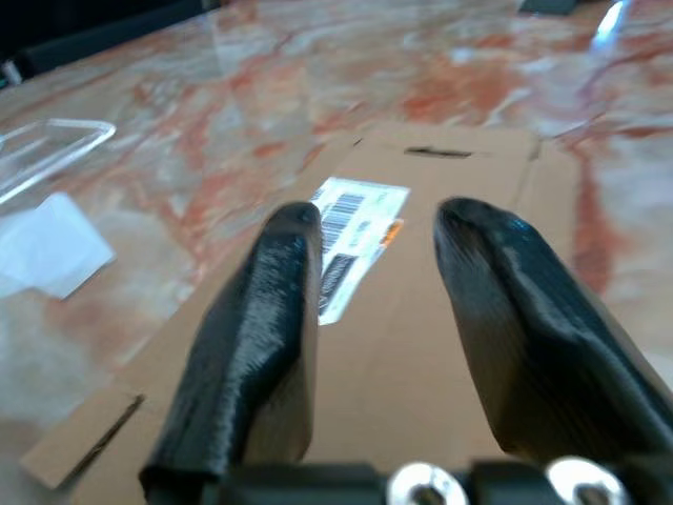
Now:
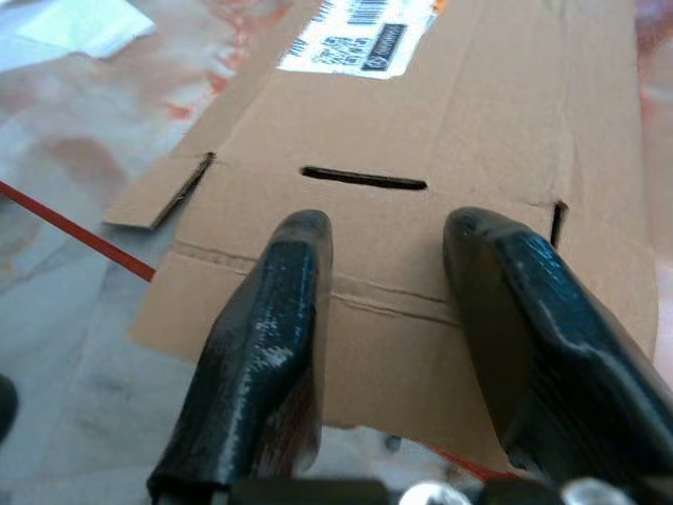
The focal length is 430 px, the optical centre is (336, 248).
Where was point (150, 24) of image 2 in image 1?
[111, 253]
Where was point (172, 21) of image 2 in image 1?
[133, 248]
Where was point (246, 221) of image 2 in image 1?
out of view
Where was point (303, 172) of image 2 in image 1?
hidden
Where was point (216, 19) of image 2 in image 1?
[176, 246]
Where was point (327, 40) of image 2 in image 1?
hidden
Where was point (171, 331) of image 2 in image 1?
out of view
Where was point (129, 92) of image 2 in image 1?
[81, 346]
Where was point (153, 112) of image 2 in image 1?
[102, 380]
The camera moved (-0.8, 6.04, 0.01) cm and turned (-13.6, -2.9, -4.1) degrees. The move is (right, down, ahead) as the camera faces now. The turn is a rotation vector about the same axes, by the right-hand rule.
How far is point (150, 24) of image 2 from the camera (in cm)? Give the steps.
In image 1: (111, 253)
Lens distortion: small
With the camera's turn undone = (111, 253) rotated by (13.6, 2.9, 4.1) degrees = (136, 135)
Shift in y = 135 - 24 = 111 px
Pixels from centre = 135 - 248 = -113 px
Depth = (focal length * move down - pixels from centre * move ahead) / shift = (430 * 6.04 - (-113) * 0.01) / 111 = (2597.2 - (-1.13)) / 111 = 2598.33 / 111 = 23.4 cm
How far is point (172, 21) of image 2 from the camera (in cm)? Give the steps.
In image 1: (133, 248)
Lens distortion: small
With the camera's turn undone = (133, 248) rotated by (13.6, 2.9, 4.1) degrees = (157, 131)
Shift in y = 131 - 21 = 110 px
Pixels from centre = 131 - 248 = -117 px
Depth = (focal length * move down - pixels from centre * move ahead) / shift = (430 * 6.04 - (-117) * 0.01) / 110 = (2597.2 - (-1.17)) / 110 = 2598.37 / 110 = 23.6 cm
